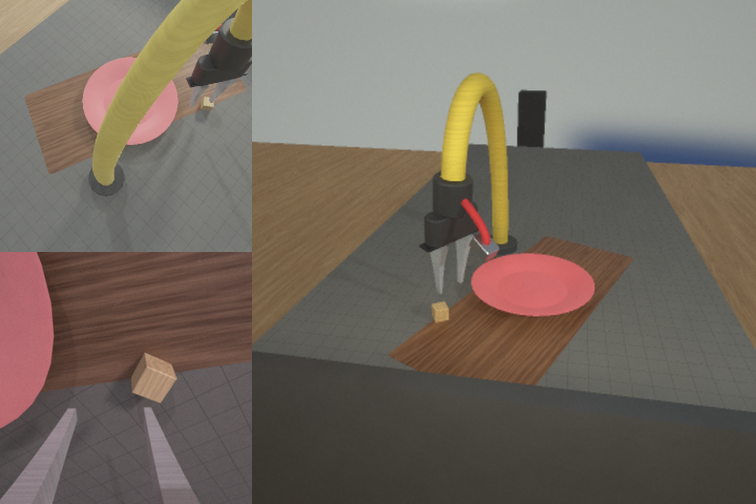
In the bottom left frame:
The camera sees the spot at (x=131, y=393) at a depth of 0.204m.
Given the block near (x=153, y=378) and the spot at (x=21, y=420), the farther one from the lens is the spot at (x=21, y=420).
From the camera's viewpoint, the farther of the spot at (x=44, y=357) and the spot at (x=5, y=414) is the spot at (x=5, y=414).
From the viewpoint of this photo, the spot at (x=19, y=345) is 0.164m away.
